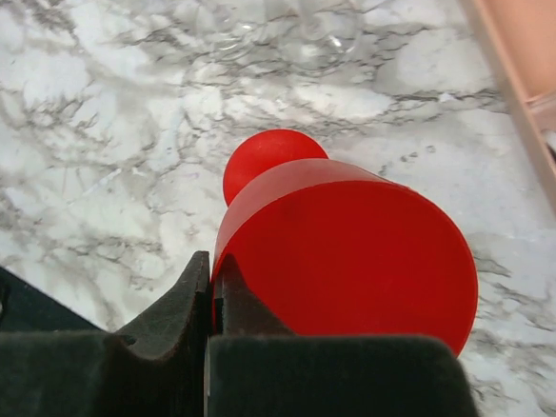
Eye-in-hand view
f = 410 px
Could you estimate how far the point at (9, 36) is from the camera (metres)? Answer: 0.446
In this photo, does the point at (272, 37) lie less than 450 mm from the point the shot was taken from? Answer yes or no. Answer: yes
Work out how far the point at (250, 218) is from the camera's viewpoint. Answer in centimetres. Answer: 13.4
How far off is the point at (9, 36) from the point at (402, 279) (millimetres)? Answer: 515
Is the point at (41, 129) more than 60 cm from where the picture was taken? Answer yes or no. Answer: no
